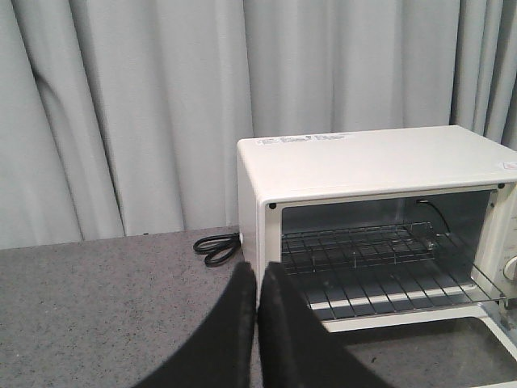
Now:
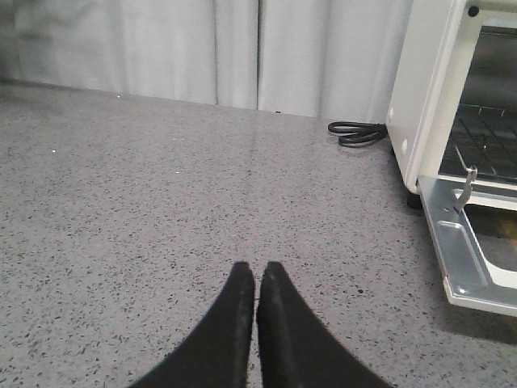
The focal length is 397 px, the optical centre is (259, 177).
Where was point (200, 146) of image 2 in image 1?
[75, 313]
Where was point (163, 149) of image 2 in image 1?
[37, 332]
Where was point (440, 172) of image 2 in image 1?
hidden
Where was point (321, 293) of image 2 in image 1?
out of view
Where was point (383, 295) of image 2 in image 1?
out of view
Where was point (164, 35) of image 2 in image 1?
[11, 191]
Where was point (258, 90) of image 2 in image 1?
[122, 219]
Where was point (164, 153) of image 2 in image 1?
[39, 338]
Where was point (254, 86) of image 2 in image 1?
[116, 217]
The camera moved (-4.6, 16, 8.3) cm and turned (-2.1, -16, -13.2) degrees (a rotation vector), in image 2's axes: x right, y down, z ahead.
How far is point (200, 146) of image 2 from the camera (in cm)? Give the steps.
In image 1: (75, 313)
Lens distortion: small
With the camera's turn undone = (75, 313) rotated by (2.1, 16, 13.2) degrees = (176, 257)
Shift in y = 257 − 146 = 111 px
Pixels from centre = 257 − 177 = 80 px
Depth = (focal length × move down − pixels from centre × move ahead) ÷ shift = (397 × 16 − 80 × 8.3) ÷ 111 = (6352 − 664) ÷ 111 = 5688 ÷ 111 = 51.2 cm
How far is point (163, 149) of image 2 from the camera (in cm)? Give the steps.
In image 1: (37, 332)
Lens distortion: small
With the camera's turn undone = (37, 332) rotated by (2.1, 16, 13.2) degrees = (143, 263)
Shift in y = 263 − 149 = 114 px
Pixels from centre = 263 − 177 = 86 px
Depth = (focal length × move down − pixels from centre × move ahead) ÷ shift = (397 × 16 − 86 × 8.3) ÷ 114 = (6352 − 713.8) ÷ 114 = 5638.2 ÷ 114 = 49.5 cm
